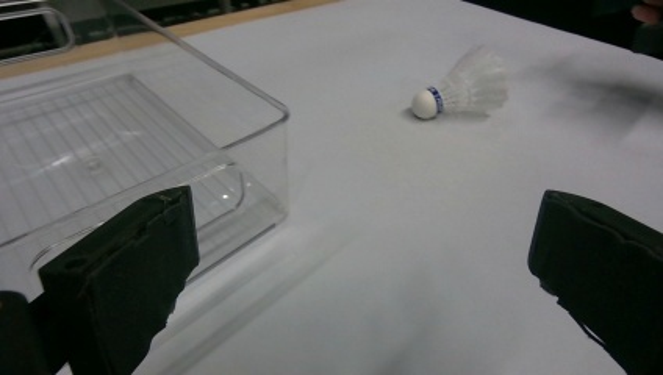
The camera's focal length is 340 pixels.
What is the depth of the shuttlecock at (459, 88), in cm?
33.3
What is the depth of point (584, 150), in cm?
30.3
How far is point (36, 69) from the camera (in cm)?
33.4
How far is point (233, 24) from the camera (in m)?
0.453
